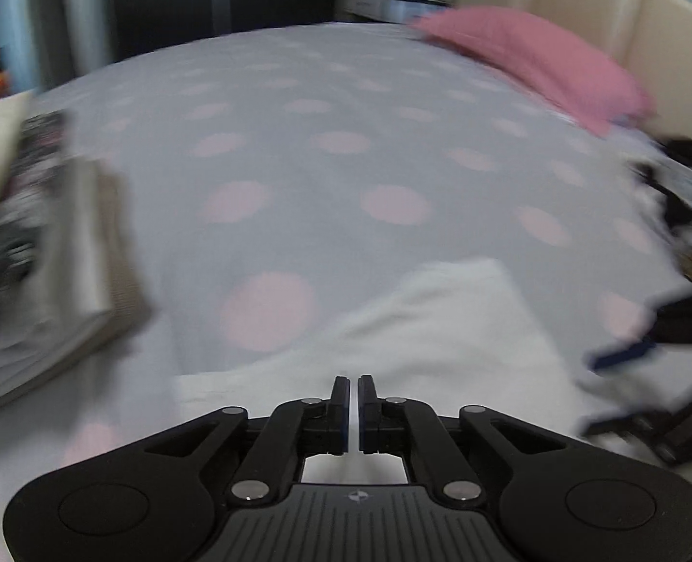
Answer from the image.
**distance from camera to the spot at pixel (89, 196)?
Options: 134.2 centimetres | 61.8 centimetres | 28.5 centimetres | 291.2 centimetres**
28.5 centimetres

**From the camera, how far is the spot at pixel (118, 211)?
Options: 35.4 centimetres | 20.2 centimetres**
35.4 centimetres

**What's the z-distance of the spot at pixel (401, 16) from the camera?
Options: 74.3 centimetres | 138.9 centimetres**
138.9 centimetres

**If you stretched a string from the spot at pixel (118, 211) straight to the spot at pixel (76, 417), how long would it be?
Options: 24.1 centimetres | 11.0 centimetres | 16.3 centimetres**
24.1 centimetres

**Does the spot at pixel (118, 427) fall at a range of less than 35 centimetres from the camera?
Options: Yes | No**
Yes

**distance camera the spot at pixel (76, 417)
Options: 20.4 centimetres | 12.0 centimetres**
20.4 centimetres

